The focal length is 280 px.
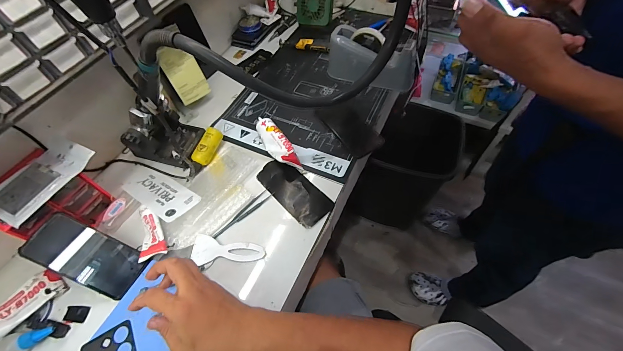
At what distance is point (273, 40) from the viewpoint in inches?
32.66

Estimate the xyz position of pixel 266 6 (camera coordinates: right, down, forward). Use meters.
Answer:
(-0.139, -0.515, 0.861)

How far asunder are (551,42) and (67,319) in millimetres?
757

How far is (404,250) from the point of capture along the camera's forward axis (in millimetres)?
1225

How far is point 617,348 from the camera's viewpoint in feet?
3.223

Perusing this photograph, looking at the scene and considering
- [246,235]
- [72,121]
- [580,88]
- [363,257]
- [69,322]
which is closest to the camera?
[580,88]

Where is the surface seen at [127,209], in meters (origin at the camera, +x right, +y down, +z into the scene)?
(-0.344, 0.064, 0.527)

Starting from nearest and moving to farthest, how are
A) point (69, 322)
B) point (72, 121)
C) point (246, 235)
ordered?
point (69, 322), point (72, 121), point (246, 235)

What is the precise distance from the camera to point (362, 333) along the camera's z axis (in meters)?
0.355

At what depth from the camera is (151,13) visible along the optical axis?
0.463m

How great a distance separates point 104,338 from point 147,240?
149mm

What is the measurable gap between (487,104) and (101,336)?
56.73 inches

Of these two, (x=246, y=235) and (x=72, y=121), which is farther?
(x=246, y=235)

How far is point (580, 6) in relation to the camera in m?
0.388

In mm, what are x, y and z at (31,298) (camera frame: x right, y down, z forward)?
(-444, 194, 447)

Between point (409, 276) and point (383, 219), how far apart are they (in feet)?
0.901

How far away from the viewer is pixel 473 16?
1.025ft

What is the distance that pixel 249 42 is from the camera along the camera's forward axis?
0.797m

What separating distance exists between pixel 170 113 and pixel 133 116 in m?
0.077

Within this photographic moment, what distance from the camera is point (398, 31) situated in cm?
36.1

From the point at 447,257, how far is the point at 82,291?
1.180 meters

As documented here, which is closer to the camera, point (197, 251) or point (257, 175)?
point (197, 251)
